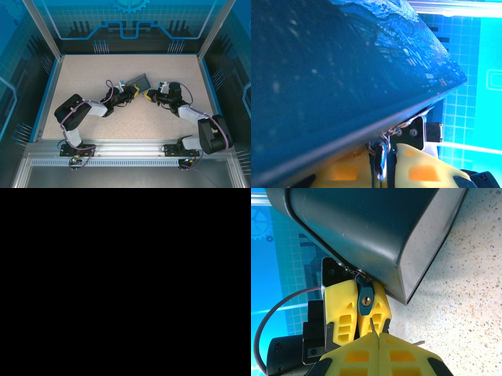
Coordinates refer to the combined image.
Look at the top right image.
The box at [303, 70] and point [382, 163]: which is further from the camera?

point [382, 163]

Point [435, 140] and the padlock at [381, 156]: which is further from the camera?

point [435, 140]

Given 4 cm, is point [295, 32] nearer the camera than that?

no

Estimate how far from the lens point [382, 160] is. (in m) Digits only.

0.079

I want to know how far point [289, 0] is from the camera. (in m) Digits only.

0.065

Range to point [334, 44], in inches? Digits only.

2.9

